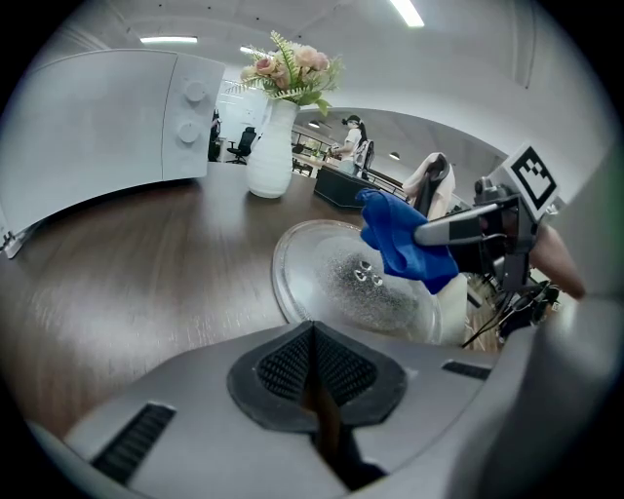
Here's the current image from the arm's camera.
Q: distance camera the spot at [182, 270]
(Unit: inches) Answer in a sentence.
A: It's 4.6in away.
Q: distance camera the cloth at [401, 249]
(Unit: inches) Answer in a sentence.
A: It's 6.1in away.
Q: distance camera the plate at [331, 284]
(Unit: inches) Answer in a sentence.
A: It's 6.4in away.
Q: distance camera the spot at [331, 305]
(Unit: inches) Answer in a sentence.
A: It's 5.5in away.
